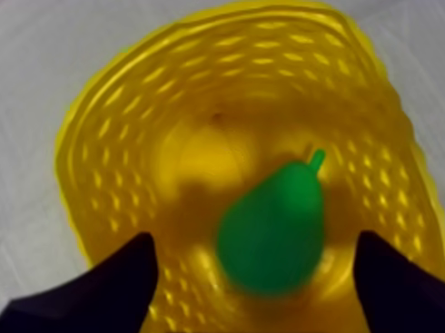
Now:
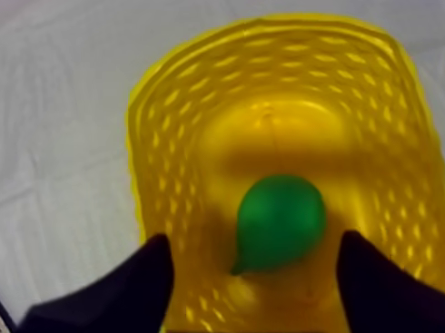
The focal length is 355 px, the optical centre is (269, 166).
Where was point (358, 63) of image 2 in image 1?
[305, 43]
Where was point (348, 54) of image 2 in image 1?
[291, 36]
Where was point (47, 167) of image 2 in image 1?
[9, 214]
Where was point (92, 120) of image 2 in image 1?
[40, 156]
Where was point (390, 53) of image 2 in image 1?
[339, 29]
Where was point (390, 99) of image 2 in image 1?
[348, 79]
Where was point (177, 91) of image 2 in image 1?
[108, 119]
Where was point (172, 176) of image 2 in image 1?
[125, 211]
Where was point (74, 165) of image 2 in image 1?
[33, 208]
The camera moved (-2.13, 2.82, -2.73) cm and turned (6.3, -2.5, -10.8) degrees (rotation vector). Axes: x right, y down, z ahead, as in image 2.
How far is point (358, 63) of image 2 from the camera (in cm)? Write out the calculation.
Same point in image 1: (305, 43)
Lens distortion: too large to triangulate
Depth by eye ≈ 24.4 cm
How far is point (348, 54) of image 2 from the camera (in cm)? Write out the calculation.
Same point in image 1: (291, 36)
Lens distortion: too large to triangulate
Depth by eye ≈ 24.1 cm
